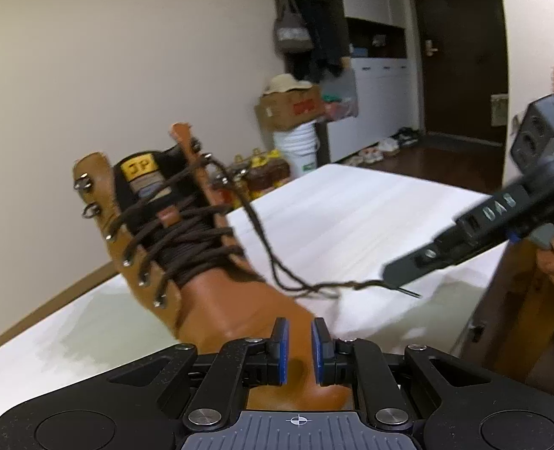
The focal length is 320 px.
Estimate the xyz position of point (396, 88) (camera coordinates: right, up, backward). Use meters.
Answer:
(1.239, 1.467, -2.994)

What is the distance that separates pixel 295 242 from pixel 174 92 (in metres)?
1.774

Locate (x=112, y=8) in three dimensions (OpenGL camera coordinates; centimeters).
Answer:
(-97.4, 127.5, -134.9)

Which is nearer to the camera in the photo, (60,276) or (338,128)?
(60,276)

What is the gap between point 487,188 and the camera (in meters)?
1.992

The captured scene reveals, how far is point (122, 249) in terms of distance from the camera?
8.29 inches

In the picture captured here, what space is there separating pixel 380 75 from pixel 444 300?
9.819 ft

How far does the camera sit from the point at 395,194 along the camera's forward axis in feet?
1.694

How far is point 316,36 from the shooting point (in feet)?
7.349

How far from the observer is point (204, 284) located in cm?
21.3

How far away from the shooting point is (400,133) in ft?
10.409

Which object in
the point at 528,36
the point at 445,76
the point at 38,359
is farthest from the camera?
the point at 445,76

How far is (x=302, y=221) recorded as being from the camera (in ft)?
1.635

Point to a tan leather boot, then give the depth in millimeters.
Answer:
[220,299], 209 millimeters

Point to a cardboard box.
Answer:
[293, 107]

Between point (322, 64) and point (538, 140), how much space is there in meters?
2.593

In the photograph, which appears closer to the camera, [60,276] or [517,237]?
[517,237]

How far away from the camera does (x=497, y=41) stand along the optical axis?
238.3cm

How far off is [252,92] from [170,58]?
708 mm

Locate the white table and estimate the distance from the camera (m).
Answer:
(382, 206), 0.487 m
